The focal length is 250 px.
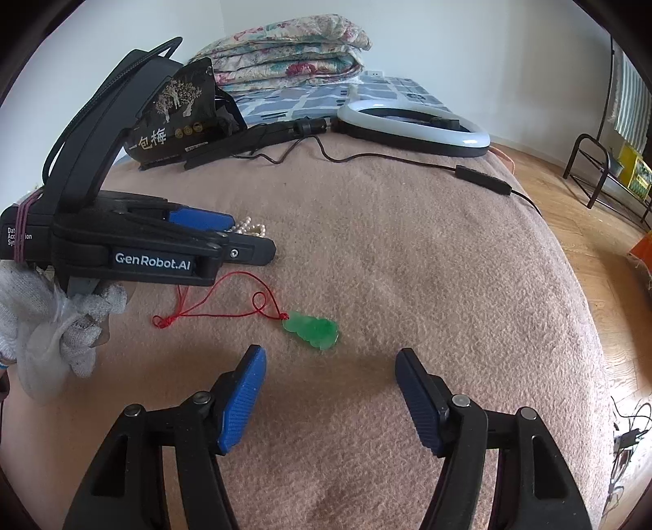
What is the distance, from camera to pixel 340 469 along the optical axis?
0.298 feet

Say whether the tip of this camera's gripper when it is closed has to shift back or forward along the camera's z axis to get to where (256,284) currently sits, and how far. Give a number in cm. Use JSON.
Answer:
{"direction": "forward", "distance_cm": 2.8}

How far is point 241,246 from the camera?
142 millimetres

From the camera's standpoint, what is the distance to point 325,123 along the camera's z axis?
31.3 cm

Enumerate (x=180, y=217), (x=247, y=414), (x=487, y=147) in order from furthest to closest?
(x=487, y=147) → (x=180, y=217) → (x=247, y=414)

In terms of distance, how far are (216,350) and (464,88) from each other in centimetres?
161.3

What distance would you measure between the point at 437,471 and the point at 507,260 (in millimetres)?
154

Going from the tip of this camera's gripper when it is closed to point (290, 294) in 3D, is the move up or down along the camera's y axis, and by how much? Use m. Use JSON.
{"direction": "up", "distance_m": 0.030}

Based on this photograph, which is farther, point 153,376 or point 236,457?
point 153,376

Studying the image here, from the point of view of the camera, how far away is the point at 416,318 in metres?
0.135

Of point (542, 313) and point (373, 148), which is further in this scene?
point (373, 148)

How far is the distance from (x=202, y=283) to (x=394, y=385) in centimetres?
10.3

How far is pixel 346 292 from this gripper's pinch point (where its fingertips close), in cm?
3.8

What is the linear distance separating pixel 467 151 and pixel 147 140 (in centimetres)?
48.7

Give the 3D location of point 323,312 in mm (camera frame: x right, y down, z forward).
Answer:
(-2, 16, 142)

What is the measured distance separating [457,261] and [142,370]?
0.732 ft

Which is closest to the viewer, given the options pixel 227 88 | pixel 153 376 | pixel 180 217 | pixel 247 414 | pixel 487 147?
pixel 247 414

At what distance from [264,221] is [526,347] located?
0.214 meters

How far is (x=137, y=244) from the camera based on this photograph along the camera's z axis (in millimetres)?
76

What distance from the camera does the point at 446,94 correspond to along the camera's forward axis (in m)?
0.993

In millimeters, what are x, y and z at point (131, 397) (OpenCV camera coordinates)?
(-124, 72, 109)

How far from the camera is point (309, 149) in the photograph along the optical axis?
11.21 inches

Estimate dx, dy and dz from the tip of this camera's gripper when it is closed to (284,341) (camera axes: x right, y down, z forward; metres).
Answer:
(-0.025, -0.005, 0.003)

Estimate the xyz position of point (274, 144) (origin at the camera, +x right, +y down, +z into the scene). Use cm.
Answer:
(-7.4, -19.3, 30.6)

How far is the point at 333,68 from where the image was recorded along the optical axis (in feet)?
2.236

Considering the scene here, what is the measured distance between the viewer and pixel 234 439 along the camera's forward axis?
66 millimetres
